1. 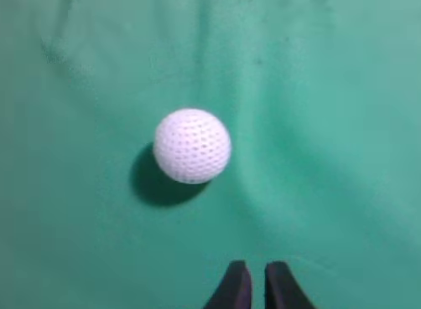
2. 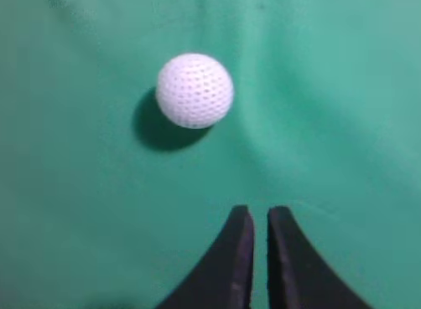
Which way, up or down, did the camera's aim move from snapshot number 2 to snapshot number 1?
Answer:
up
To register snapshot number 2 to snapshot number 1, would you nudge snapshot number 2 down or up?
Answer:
down
